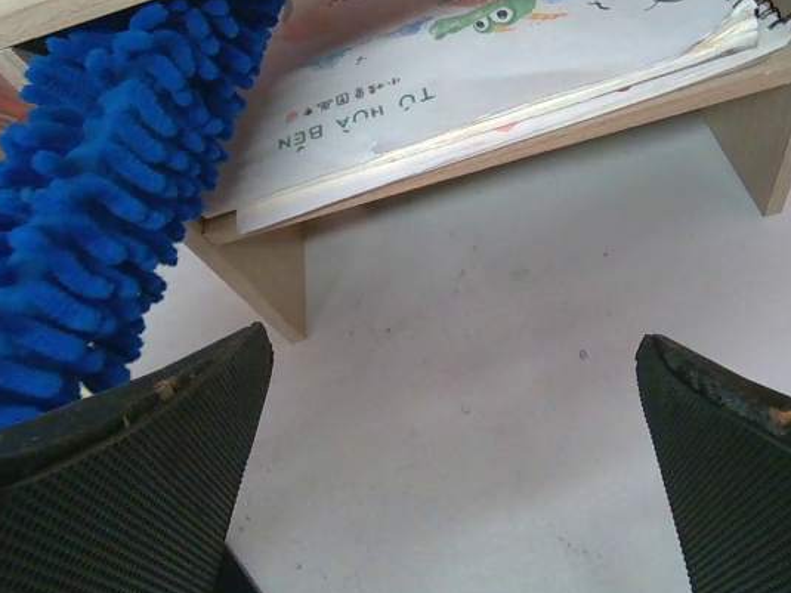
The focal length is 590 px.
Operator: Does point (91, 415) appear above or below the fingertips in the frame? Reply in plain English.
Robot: Point (91, 415) appears below the fingertips in the frame.
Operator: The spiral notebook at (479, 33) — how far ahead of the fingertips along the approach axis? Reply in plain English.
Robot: Something like 21.2 centimeters.
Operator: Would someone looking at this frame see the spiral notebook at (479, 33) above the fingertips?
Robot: Yes.
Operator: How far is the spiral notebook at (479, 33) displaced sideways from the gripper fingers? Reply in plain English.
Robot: Just about 1.0 centimeters to the right.
